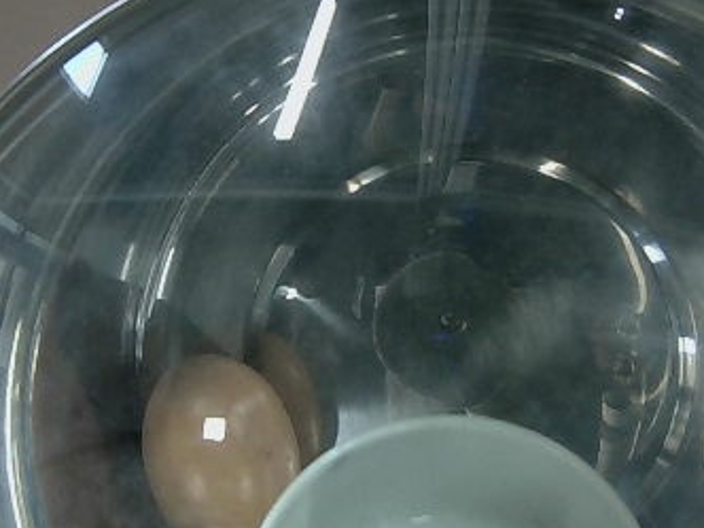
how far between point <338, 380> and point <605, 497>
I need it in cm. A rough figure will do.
14 cm
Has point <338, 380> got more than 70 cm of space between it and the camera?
no
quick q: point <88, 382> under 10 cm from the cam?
no
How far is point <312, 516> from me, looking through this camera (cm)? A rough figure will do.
16 cm
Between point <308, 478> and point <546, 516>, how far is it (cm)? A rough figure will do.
4 cm
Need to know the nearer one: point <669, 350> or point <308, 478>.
point <308, 478>
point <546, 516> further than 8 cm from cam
yes
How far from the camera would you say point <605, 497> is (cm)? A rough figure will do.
16 cm
